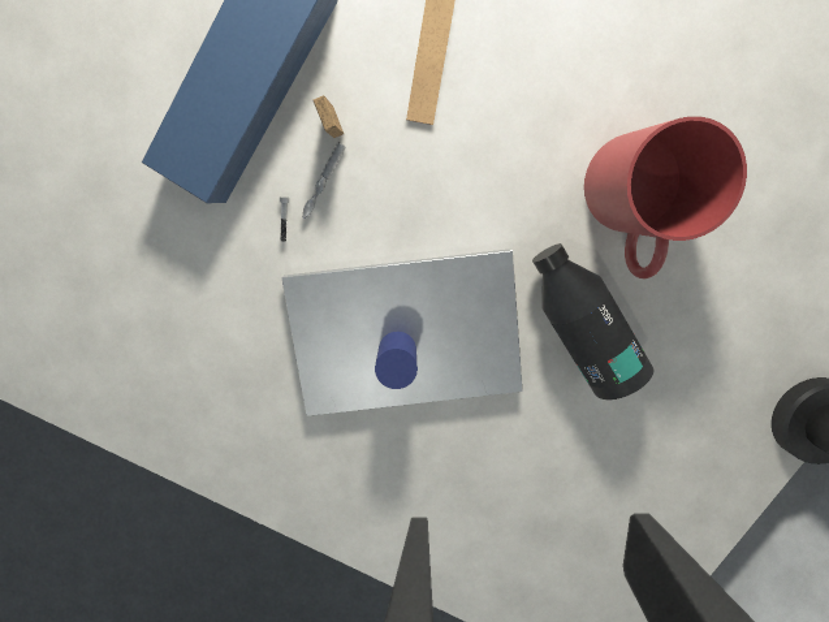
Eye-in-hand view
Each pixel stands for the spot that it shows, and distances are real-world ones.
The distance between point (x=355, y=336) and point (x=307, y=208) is 12.8 cm.
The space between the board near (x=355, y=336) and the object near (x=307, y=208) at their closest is 5.1 cm.
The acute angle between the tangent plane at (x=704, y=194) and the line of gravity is 0°.
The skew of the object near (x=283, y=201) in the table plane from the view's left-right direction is 85°.
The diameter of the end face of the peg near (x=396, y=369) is 3.7 cm.
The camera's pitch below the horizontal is 77°.
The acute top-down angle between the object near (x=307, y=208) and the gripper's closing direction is 59°.
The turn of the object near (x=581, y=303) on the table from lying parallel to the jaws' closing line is 57°.
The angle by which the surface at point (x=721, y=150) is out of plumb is 0°.
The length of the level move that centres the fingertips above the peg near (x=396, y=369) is 8.2 cm.
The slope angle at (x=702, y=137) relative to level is 90°.
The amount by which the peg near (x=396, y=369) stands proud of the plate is 5.6 cm.
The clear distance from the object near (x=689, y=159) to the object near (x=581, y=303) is 2.4 cm.
